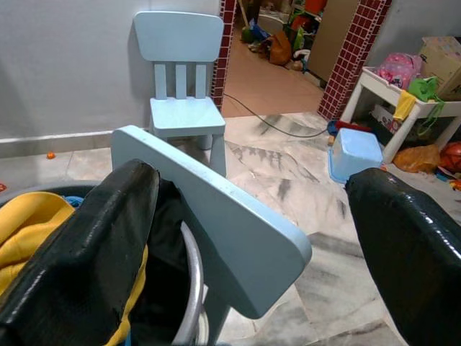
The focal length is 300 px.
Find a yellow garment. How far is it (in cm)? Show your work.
Location: (407, 100)
Edges: (400, 120), (409, 93)
Span in pixels = √((409 - 400)² + (120 - 93)²) = 28 px
Actual span ≈ 14.0 cm
Distance = focal length × actual span / span in pixels = 300 × 14.0 / 28 = 150.0 cm
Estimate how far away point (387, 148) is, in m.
1.62
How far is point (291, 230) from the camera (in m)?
0.36
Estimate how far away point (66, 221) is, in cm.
6.7
